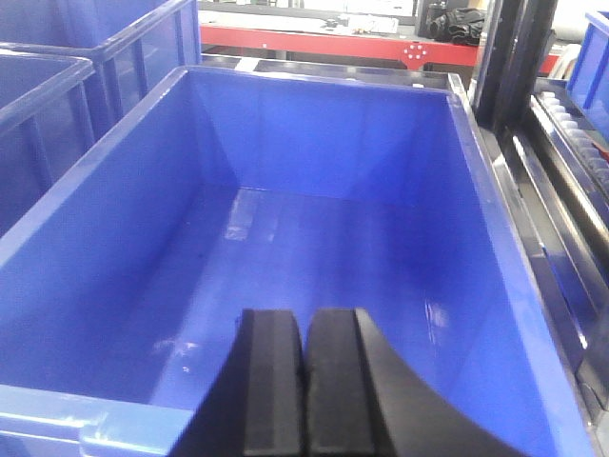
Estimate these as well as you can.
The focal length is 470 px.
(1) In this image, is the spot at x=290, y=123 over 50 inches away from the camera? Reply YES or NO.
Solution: NO.
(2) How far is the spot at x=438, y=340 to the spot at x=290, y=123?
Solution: Between the spot at x=438, y=340 and the spot at x=290, y=123, the distance is 31.7 centimetres.
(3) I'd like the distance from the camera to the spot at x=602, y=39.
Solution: The camera sees the spot at x=602, y=39 at a depth of 82.3 centimetres.
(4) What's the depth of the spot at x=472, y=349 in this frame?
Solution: The depth of the spot at x=472, y=349 is 35.3 centimetres.
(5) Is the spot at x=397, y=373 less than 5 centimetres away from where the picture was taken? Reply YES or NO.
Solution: NO.
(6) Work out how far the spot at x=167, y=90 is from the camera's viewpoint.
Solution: Measured from the camera, the spot at x=167, y=90 is 53.0 centimetres away.
